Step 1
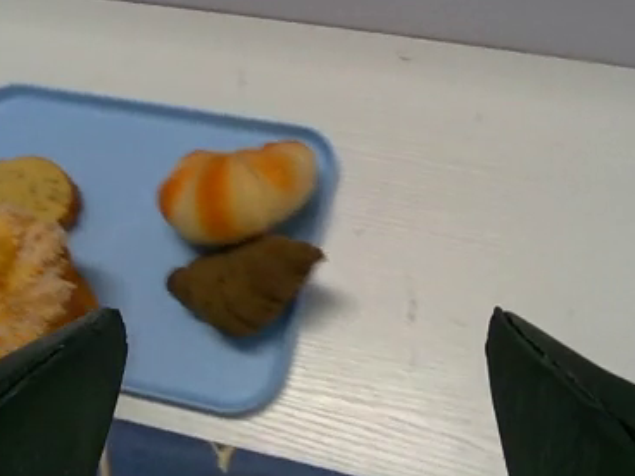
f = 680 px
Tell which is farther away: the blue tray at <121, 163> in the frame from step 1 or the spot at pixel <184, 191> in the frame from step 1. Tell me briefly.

The blue tray at <121, 163> in the frame from step 1.

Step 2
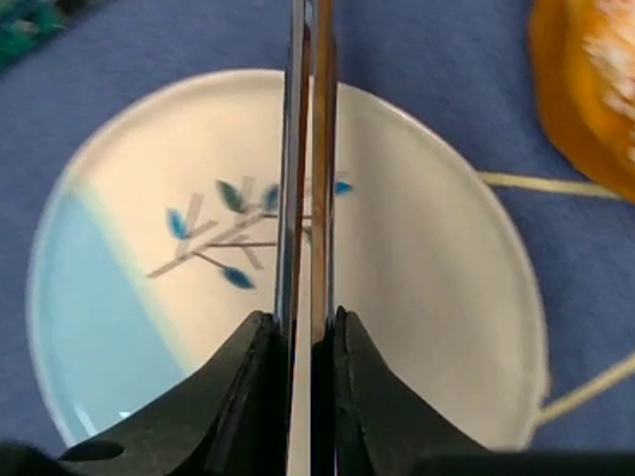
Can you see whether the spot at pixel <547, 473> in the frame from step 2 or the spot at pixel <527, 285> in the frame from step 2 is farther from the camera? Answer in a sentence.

The spot at pixel <527, 285> in the frame from step 2 is farther.

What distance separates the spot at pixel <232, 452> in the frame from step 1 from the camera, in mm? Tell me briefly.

Around 434 millimeters.

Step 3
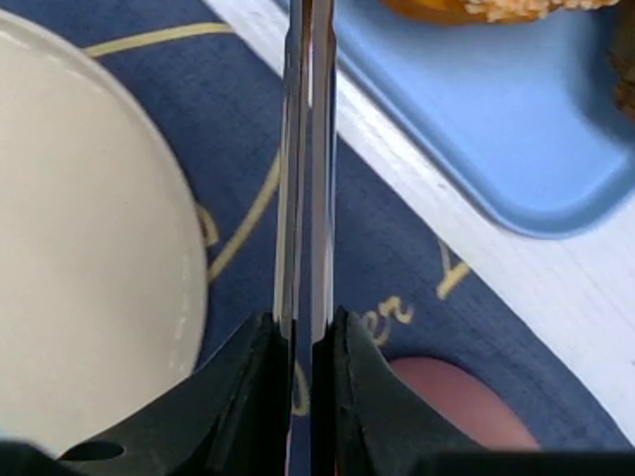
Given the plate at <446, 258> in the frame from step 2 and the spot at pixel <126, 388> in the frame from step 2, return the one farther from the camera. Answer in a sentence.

The spot at pixel <126, 388> in the frame from step 2, it's more distant.

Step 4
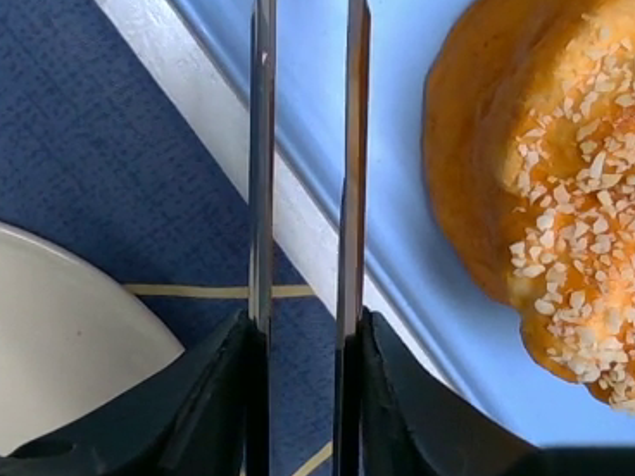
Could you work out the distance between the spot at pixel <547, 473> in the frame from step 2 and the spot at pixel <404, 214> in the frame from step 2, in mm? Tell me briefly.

Around 214 millimeters, point to point.

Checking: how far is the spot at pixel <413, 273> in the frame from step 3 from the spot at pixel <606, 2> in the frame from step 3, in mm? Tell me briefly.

Straight line: 123 millimeters.

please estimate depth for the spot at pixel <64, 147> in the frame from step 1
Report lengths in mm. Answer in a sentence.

It's 550 millimeters away.

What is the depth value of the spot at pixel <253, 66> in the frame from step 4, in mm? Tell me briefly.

Around 201 millimeters.

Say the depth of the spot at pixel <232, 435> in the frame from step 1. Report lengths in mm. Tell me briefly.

Looks like 442 millimeters.

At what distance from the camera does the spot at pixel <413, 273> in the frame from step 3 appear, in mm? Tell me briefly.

Looks like 266 millimeters.

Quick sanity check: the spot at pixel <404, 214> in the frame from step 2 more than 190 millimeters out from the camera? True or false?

true

